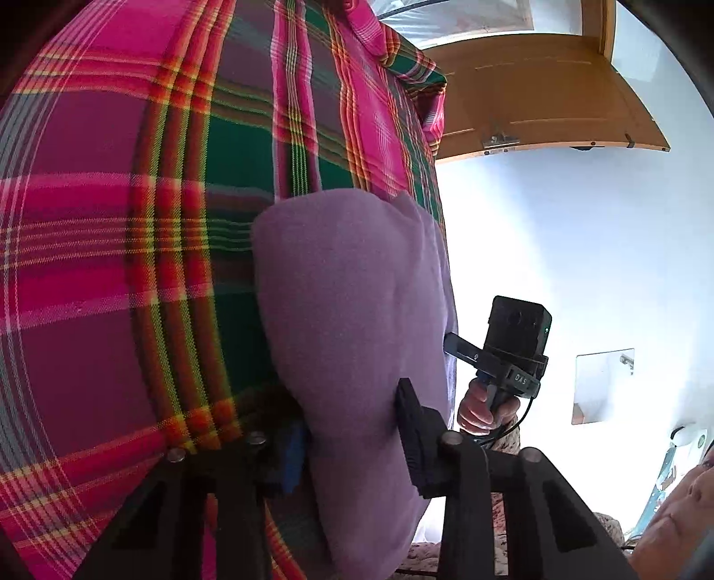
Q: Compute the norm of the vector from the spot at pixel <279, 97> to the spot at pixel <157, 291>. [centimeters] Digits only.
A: 14.3
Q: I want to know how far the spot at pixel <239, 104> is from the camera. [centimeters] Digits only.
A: 10.6
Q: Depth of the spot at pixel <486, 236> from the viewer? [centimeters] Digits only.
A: 132.4
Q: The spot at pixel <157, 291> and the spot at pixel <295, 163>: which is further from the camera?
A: spot at pixel <295, 163>
